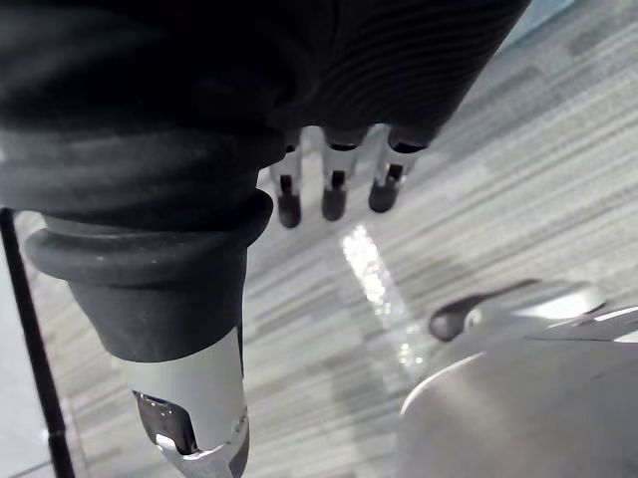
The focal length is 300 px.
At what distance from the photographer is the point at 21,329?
968mm

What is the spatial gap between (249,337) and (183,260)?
660 millimetres

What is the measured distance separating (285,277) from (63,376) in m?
0.94

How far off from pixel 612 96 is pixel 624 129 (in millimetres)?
56

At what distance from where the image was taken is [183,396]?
66 mm

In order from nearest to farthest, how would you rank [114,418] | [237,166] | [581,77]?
[237,166]
[581,77]
[114,418]

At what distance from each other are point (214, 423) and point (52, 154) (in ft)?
0.21

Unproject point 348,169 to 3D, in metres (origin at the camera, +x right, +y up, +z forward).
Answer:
(0.017, 0.037, 0.140)

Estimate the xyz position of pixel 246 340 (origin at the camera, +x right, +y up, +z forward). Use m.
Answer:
(-0.145, -0.203, 0.676)

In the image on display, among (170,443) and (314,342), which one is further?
(314,342)

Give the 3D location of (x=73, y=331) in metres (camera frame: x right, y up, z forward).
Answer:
(-0.784, -0.269, 0.990)

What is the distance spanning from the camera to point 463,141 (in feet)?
1.72

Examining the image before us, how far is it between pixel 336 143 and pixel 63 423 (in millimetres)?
1283

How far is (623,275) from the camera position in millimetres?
436

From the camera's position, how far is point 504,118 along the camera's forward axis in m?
0.50

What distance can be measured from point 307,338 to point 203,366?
22.78 inches

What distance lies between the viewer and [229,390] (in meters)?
0.07

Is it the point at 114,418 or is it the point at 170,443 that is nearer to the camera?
the point at 170,443

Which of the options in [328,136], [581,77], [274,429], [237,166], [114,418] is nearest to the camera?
[237,166]

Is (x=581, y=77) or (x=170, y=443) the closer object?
(x=170, y=443)

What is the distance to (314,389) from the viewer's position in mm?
613

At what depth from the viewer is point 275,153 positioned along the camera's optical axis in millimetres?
60

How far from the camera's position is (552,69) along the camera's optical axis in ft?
1.58
